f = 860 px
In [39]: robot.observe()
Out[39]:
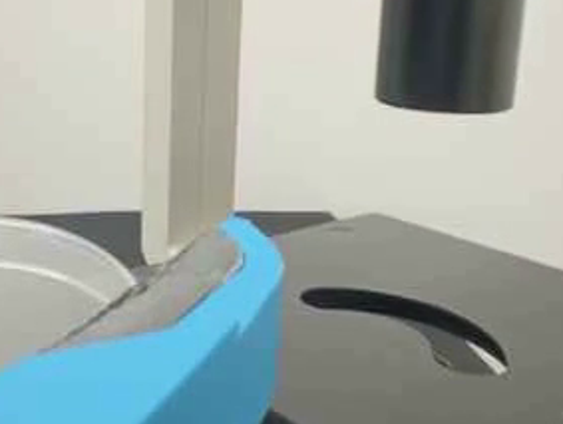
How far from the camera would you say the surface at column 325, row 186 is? It's roughly 104.6cm from the lens.
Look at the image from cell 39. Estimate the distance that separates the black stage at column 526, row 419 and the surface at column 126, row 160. Around 86.0cm.
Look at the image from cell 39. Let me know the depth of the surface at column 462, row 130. The depth is 96.4cm.
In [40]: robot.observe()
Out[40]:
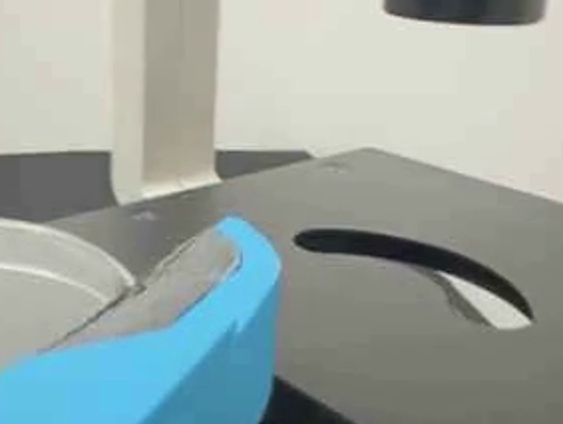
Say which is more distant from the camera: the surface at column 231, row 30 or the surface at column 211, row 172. The surface at column 231, row 30, by depth.
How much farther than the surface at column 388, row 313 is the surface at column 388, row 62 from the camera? Around 74.4cm deeper.
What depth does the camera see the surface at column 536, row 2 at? 23.3cm, roughly.
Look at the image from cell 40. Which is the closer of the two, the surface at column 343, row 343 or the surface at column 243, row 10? The surface at column 343, row 343 is nearer the lens.
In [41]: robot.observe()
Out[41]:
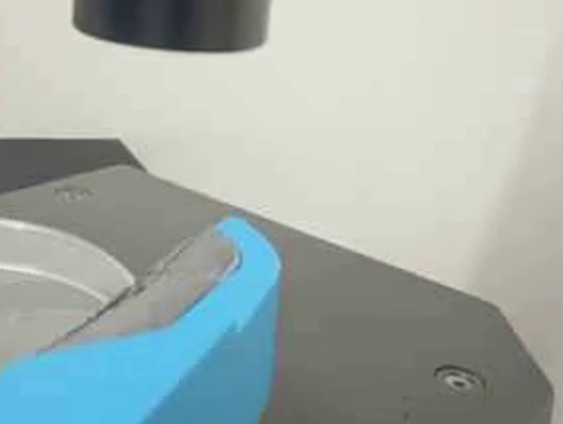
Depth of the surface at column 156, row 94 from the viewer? 91.4cm, roughly.
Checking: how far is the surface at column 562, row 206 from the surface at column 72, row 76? My estimate is 59.3cm.
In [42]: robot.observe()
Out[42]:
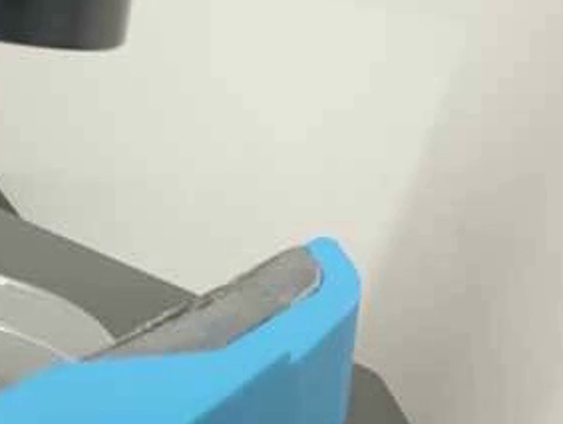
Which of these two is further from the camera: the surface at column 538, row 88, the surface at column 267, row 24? It's the surface at column 267, row 24.
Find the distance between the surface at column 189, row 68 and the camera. I'd say 56.9cm.
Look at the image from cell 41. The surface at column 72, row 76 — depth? It's roughly 91.6cm from the lens.
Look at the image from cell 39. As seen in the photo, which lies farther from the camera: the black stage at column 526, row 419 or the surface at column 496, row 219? The surface at column 496, row 219, it's more distant.
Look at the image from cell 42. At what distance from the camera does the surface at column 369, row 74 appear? I'd estimate 48.7cm.
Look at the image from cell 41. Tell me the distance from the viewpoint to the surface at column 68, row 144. Its depth is about 93.0cm.
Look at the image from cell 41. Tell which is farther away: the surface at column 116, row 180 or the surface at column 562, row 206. The surface at column 562, row 206 lies farther out.
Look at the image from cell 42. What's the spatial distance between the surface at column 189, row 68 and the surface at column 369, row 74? Somewhere around 13.9cm.
